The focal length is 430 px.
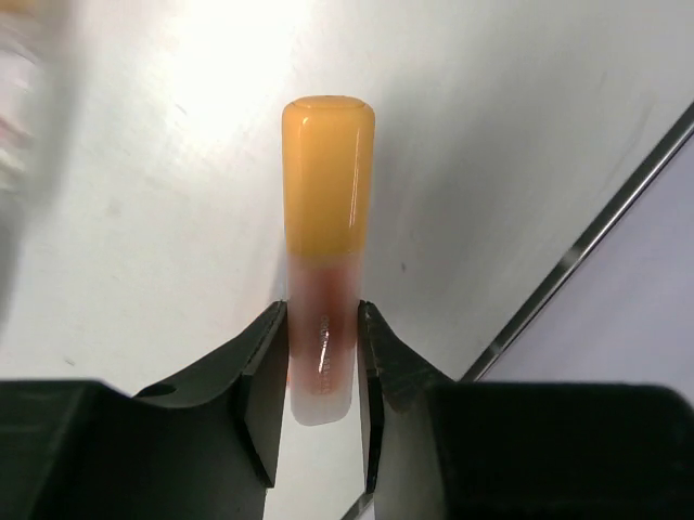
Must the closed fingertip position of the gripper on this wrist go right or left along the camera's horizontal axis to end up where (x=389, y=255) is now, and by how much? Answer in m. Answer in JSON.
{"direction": "right", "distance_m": 0.031}

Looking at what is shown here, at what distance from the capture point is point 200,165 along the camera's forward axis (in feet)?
0.654

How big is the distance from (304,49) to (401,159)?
0.209 ft

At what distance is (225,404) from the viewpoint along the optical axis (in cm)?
6.6

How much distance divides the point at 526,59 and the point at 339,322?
0.140 m

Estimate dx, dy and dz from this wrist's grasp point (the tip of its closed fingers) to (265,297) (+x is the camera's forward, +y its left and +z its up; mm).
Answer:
(77, 34, -1)

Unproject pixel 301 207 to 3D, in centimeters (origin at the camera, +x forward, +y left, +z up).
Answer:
(11.7, 1.0, 1.5)

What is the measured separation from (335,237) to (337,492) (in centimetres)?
22.8

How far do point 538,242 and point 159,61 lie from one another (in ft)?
0.640

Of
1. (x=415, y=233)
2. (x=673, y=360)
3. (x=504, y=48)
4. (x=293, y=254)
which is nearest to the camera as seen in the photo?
(x=293, y=254)

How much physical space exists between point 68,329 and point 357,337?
184 mm

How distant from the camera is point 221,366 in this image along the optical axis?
0.087 metres

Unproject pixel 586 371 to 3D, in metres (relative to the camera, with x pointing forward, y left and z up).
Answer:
(0.238, -0.140, -0.060)

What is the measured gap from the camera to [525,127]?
0.190 m

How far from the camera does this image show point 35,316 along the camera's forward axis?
23.3cm

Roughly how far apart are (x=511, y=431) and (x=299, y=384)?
0.123 m

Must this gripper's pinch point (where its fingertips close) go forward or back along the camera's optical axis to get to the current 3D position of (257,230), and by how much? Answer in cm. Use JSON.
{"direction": "forward", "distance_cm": 6.2}

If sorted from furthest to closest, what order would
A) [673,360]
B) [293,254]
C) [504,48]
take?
1. [673,360]
2. [504,48]
3. [293,254]

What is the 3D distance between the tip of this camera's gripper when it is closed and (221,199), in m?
0.090

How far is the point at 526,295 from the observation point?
22.3 centimetres

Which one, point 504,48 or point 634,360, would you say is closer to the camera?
point 504,48

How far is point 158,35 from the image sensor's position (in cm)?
17.8

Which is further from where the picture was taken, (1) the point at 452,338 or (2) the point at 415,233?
(1) the point at 452,338

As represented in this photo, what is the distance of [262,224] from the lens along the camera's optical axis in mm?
210

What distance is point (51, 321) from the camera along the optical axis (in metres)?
0.234

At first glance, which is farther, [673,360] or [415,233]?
[673,360]

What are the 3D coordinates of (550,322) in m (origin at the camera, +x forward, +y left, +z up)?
(0.226, -0.113, -0.031)
